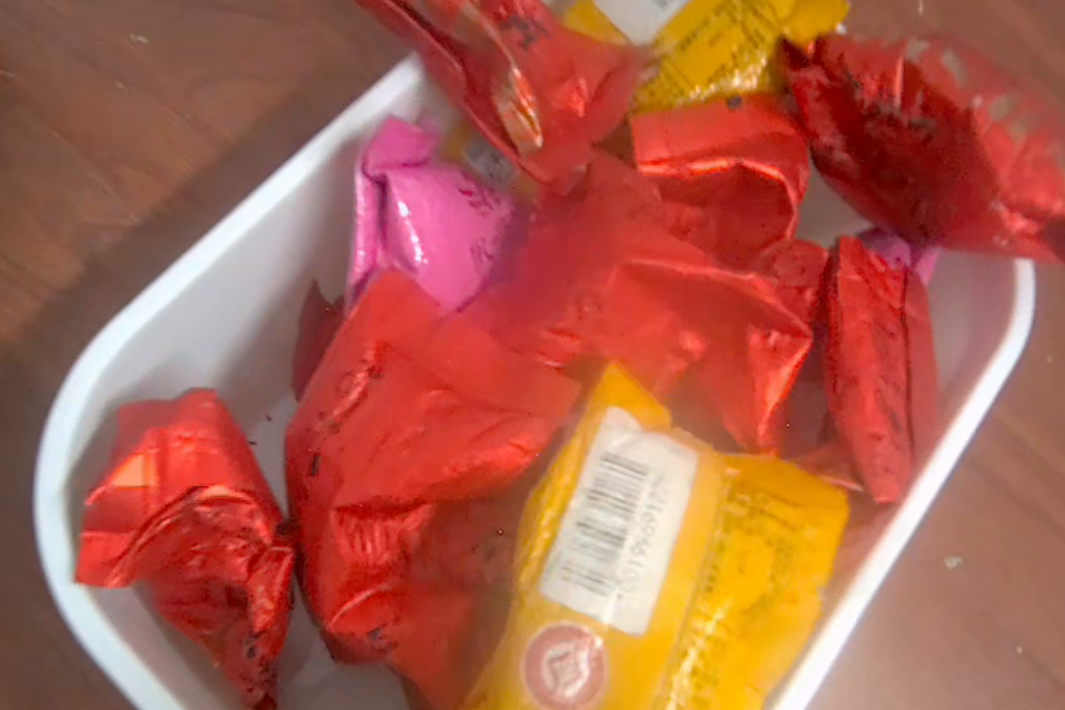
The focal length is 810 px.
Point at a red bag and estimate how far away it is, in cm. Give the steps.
Position in the image: (186, 525)
Edge pixels: (82, 530), (292, 563)
Apparent size = sqrt((292 - 82)^2 + (563 - 530)^2) = 213 px
Physical size: about 4.2 cm
Distance = focal length * physical size / apparent size = 810 * 4.2 / 213 = 16.0 cm
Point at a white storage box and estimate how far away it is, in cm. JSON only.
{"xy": [202, 329], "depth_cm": 18.9}
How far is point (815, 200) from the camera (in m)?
0.223
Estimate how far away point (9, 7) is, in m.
0.276
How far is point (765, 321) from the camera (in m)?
0.179
